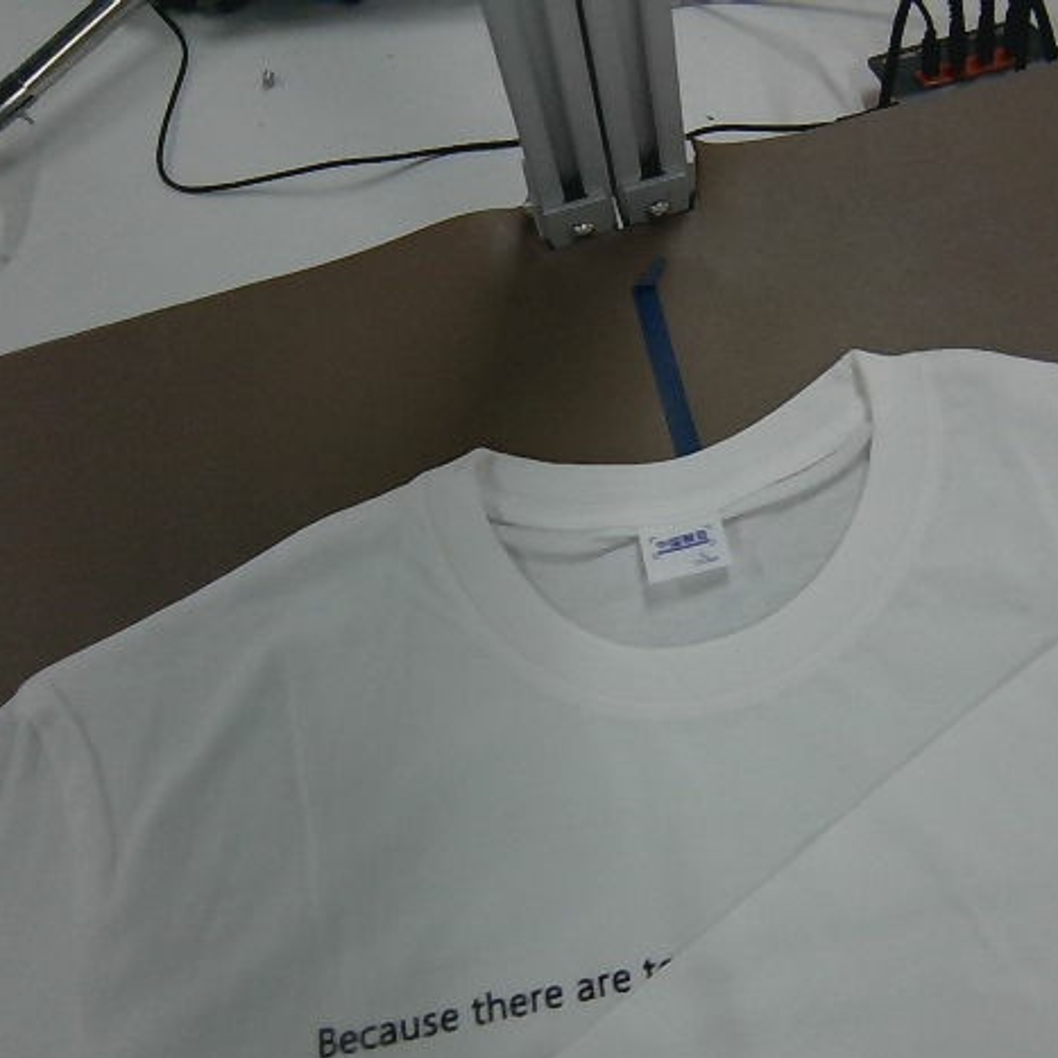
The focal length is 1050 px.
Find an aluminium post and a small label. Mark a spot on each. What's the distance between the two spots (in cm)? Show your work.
Aluminium post: at (612, 112), depth: about 38.5 cm
Small label: at (685, 553), depth: about 38.3 cm
Gap in the image plane: about 16.4 cm
Depth gap = 38.5 - 38.3 = 0.2 cm
Total distance = sqrt(gap in the image plane^2 + depth gap^2) = sqrt(16.4^2 + 0.2^2) = 16.4 cm
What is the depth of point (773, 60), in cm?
61.4
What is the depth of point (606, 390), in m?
0.41
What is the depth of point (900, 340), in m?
0.41
